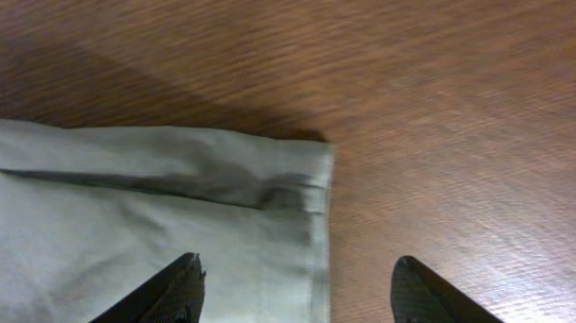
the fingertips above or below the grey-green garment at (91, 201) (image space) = below
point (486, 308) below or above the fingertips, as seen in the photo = below
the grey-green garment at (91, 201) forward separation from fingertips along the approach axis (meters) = 0.061
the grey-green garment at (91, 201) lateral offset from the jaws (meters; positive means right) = -0.096
